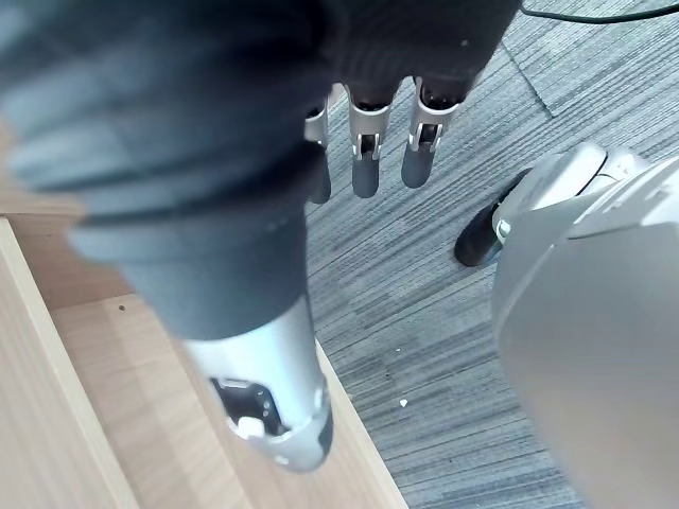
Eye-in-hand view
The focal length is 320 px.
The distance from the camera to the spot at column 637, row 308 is 8 centimetres.
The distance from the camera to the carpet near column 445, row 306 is 61 centimetres.
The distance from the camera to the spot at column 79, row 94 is 4 centimetres.
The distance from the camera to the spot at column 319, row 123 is 14 centimetres.
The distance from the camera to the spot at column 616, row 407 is 8 centimetres.
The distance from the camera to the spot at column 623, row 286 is 9 centimetres.
